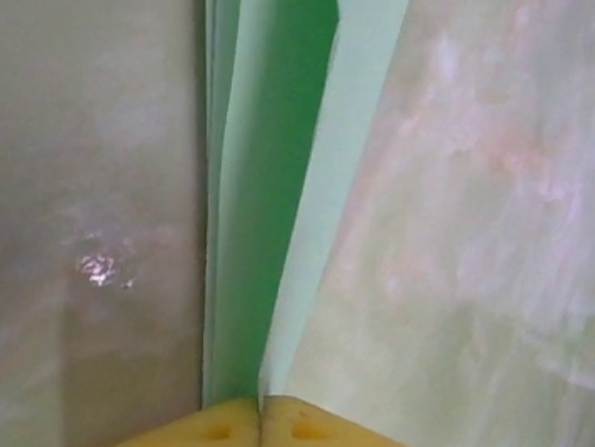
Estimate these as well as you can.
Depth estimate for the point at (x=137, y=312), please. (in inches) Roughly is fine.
Approximately 3 inches.
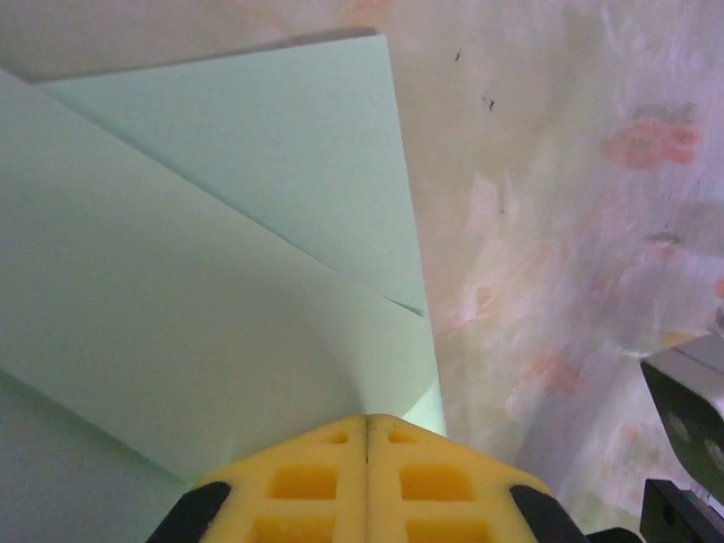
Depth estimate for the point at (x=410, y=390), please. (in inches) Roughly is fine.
Approximately 4 inches.
